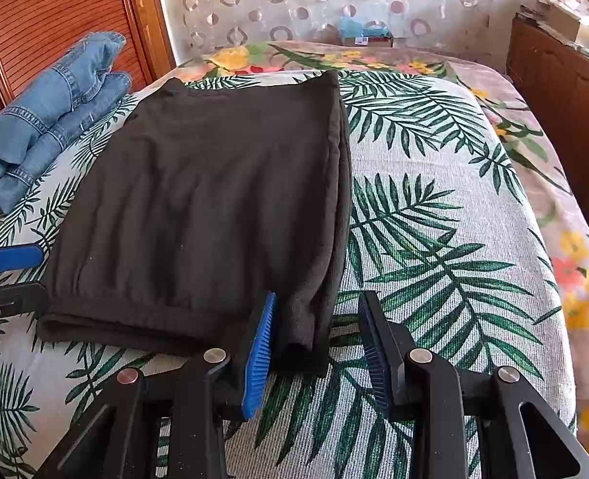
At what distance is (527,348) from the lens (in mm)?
104

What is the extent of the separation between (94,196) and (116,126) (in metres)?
0.173

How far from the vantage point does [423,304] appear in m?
0.129

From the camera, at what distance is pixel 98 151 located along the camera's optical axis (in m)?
0.277

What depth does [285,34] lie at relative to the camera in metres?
1.690

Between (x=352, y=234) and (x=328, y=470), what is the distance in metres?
0.118

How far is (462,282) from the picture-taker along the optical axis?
0.133 meters

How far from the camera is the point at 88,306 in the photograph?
0.467 ft

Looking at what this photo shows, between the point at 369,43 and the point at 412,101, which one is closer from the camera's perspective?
the point at 412,101

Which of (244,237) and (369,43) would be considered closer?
(244,237)

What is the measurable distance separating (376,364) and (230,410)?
0.046 metres

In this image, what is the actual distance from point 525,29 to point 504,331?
200.1 cm

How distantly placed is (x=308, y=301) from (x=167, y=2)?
2500 mm

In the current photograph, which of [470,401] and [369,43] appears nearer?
[470,401]

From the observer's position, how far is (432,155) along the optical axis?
202mm

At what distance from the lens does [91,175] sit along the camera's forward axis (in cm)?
21.1

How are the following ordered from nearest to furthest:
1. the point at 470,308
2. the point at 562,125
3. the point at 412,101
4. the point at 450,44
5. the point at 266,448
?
the point at 266,448, the point at 470,308, the point at 412,101, the point at 562,125, the point at 450,44

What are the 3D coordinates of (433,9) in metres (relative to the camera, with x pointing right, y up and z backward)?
(0.819, 1.397, -1.279)

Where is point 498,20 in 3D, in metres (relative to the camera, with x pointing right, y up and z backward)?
(1.246, 1.370, -1.165)

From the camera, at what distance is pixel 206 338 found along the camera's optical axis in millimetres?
132

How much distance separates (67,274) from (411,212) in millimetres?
224

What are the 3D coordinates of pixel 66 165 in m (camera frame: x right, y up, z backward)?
(-0.279, 0.085, -0.280)

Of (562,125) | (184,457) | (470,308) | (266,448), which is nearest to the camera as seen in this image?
(184,457)
